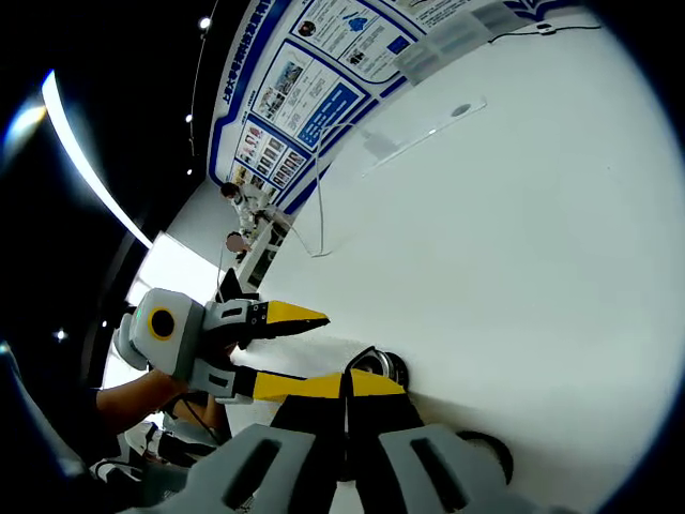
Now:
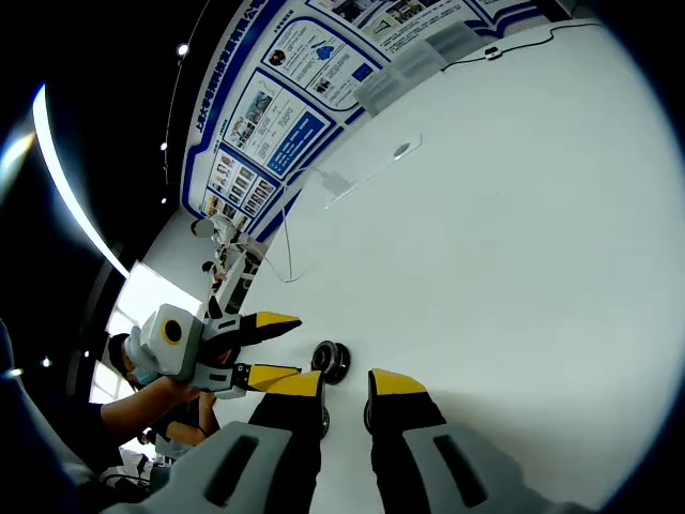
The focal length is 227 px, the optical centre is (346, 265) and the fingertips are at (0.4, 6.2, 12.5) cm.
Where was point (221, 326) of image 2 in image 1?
[225, 314]
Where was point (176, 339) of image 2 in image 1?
[166, 334]
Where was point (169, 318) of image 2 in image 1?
[159, 307]
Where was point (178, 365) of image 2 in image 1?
[171, 364]
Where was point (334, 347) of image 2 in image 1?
[385, 359]
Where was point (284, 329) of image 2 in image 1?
[303, 327]
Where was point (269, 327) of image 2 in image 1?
[282, 324]
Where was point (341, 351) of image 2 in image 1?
[396, 363]
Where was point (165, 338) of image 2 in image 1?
[152, 334]
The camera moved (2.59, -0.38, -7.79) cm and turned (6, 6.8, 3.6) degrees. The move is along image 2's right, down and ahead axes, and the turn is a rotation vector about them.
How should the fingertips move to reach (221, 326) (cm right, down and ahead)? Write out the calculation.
In image 1: (225, 314)
Lens distortion: too large to triangulate
Depth: about 22.1 cm
Right of the camera: about -14.2 cm
Down from the camera: about 6.8 cm
Offset = (right, down, depth) - fingertips = (-14.2, 6.8, 22.1) - (0.4, 6.2, 12.5) = (-14.6, 0.6, 9.6) cm
Between the fingers? no
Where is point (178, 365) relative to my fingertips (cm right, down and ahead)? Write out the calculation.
In image 1: (171, 364)
Lens distortion: too large to triangulate
Depth: about 16.4 cm
Right of the camera: about -16.9 cm
Down from the camera: about 10.0 cm
Offset = (right, down, depth) - fingertips = (-16.9, 10.0, 16.4) - (0.4, 6.2, 12.5) = (-17.3, 3.8, 3.9) cm
Between the fingers? no
